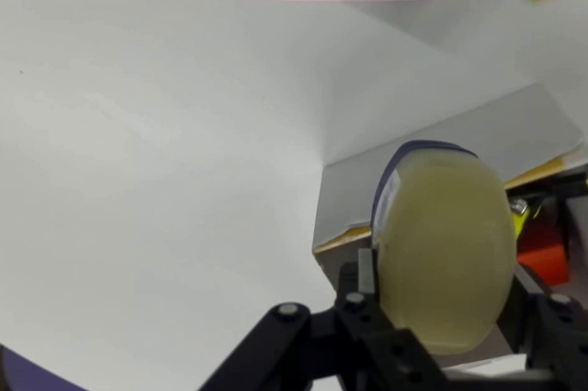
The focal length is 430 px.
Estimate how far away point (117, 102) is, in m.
0.323
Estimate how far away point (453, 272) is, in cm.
14.1
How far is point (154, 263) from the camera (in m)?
0.437
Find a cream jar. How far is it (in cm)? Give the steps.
Pixel: (448, 237)
Edge pixels: (376, 257), (516, 238)
Span in pixels = sqrt((516 - 376)^2 + (257 - 238)^2) = 141 px
Real span: about 4.6 cm
Distance = focal length * real span / span in pixels = 430 * 4.6 / 141 = 14.0 cm
